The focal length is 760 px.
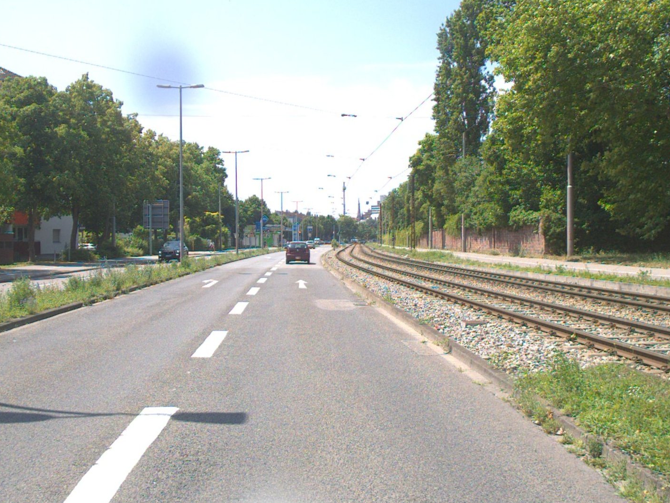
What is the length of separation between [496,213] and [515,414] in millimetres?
45331

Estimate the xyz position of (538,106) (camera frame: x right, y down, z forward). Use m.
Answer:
(9.02, -6.13, 34.30)

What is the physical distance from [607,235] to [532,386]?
3893 cm

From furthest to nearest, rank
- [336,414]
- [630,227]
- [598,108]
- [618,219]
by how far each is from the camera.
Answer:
[618,219]
[630,227]
[598,108]
[336,414]

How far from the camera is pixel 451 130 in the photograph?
7090cm

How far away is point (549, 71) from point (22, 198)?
117 feet

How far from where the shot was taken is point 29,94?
51442 millimetres

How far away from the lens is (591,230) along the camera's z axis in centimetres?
4384

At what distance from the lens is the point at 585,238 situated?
4392cm

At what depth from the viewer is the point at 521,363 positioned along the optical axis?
8898 millimetres

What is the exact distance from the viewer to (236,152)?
6515 cm

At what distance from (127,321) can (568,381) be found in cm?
976

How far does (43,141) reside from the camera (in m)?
51.7

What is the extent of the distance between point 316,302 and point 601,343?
10.2 metres

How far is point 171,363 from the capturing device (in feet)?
30.6

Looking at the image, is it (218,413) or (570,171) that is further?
(570,171)

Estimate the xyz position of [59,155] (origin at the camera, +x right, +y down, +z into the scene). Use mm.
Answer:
(-19135, -6347, 52361)

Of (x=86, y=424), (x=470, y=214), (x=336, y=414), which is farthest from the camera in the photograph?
(x=470, y=214)

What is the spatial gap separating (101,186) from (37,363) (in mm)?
52762

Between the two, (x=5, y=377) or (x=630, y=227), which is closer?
(x=5, y=377)

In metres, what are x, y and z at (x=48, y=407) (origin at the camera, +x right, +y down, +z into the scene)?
(-2.66, 1.38, 7.01)

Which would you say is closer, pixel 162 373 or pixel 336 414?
pixel 336 414

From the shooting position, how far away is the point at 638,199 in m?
37.6
